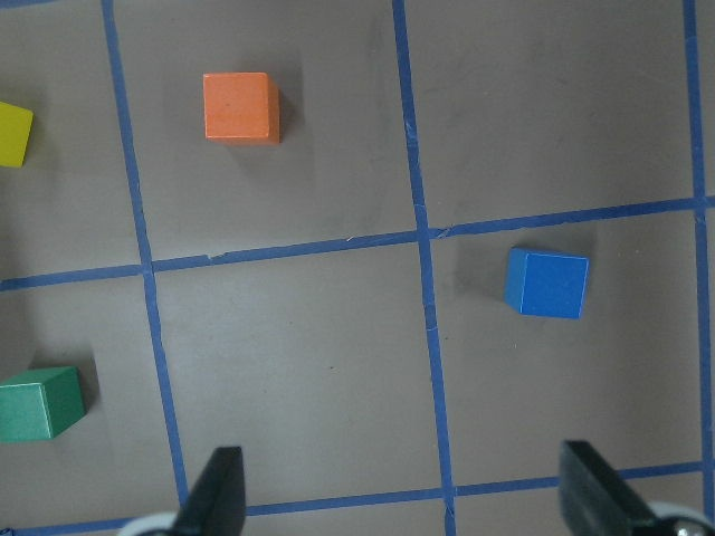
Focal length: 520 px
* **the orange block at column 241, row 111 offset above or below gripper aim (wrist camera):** up: 15.0cm
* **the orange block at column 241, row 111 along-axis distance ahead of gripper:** 25.1cm
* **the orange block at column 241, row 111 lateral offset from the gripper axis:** left: 10.2cm
